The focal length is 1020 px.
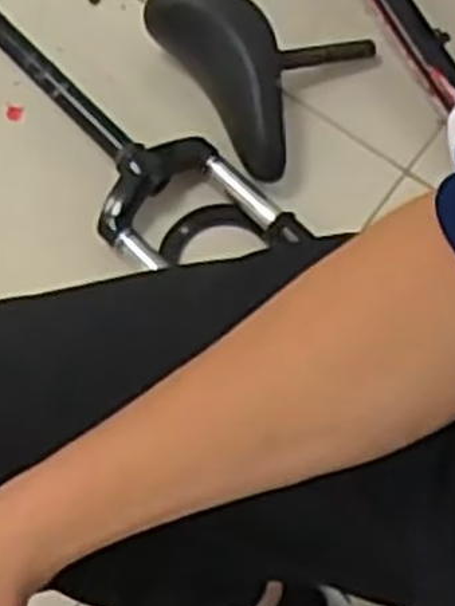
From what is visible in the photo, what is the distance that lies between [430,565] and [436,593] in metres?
0.012

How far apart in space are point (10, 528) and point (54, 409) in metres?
0.094

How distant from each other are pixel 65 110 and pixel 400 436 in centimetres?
70.3

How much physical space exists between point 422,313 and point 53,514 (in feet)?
0.517

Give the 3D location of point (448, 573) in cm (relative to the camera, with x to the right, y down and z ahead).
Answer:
(9.6, 11.6, 46.2)

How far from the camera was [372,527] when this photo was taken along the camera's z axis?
46.7cm

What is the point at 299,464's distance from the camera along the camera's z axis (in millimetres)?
393

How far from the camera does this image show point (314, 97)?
1.086 meters

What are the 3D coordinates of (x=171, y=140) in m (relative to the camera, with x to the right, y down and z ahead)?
(-0.057, -0.166, 1.022)

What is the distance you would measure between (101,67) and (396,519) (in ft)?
2.369

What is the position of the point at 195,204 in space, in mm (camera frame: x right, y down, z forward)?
(-34, -102, 1046)

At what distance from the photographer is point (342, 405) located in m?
0.376

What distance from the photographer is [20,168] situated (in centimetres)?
102.1

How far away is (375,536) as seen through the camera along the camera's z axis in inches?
18.51

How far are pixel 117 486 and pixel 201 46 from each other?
70.3 centimetres

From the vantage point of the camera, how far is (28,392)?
0.480m

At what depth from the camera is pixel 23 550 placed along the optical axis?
395 mm

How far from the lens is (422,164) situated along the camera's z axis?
1.076 meters
